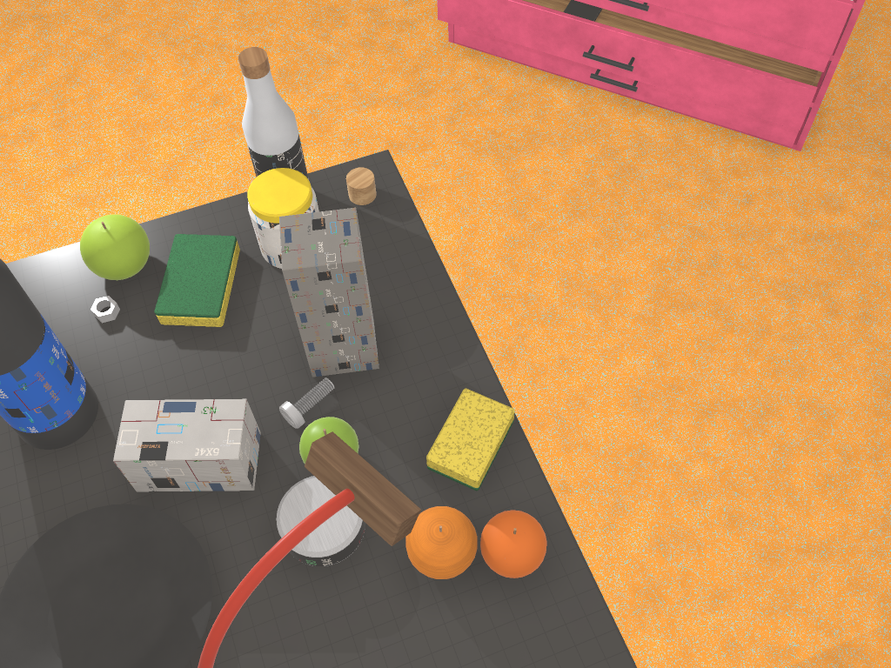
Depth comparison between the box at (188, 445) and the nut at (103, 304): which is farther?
the nut

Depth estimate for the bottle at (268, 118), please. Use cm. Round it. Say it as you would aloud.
one hundred three centimetres

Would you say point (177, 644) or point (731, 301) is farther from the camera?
point (731, 301)

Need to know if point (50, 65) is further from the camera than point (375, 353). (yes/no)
yes

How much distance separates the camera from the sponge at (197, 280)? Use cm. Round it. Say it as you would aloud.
one hundred eight centimetres

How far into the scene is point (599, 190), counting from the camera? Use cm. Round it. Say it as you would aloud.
two hundred six centimetres

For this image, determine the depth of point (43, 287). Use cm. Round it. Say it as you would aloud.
one hundred twelve centimetres

